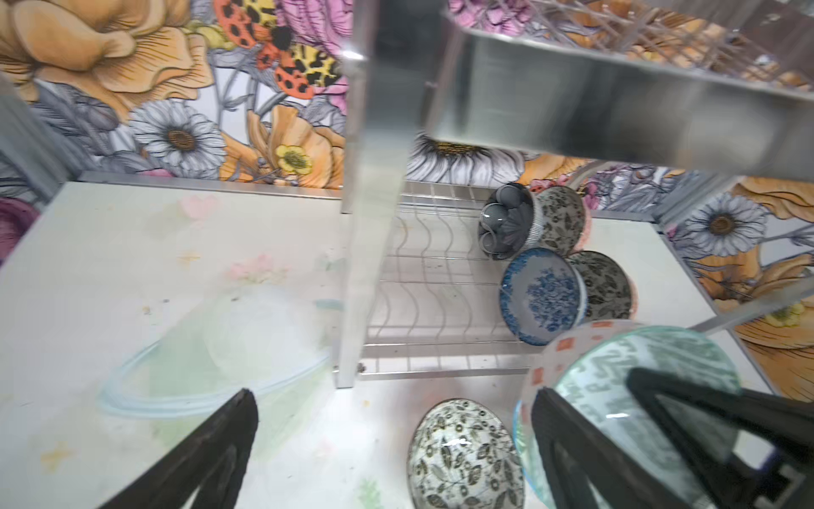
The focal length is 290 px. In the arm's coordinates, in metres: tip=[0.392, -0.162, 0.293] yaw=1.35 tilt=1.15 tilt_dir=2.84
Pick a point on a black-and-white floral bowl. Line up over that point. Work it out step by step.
Black-and-white floral bowl: at (467, 459)
Going straight down, the gripper lands at: (346, 466)
Offset right in the image ≈ 0.135 m
Offset up in the image ≈ 0.007 m
Image right, in the arm's axes = (cos(yaw), sin(yaw)) = (cos(1.35), sin(1.35)) = (0.219, 0.976)
Image up, in the arm's axes = (-sin(yaw), cos(yaw)) = (-0.976, 0.219)
Move = offset right × image right + offset up × image up = 0.135 × (0.219, 0.976) + 0.007 × (-0.976, 0.219) = (0.023, 0.133) m
New position = tip + move = (0.392, -0.162) + (0.023, 0.133) = (0.415, -0.029) m
Distance to move = √(0.023² + 0.133²) = 0.135 m
Lined up before moving (within 0.02 m)? 0.135 ≥ 0.02, so no
